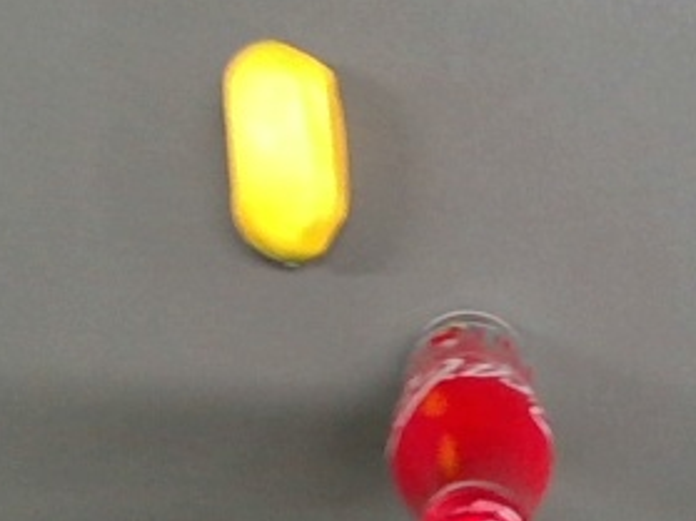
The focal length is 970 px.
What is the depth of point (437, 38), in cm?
37.5
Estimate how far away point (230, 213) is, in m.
0.389
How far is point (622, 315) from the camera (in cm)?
39.5
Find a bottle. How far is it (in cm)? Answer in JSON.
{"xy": [470, 449], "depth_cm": 25.6}
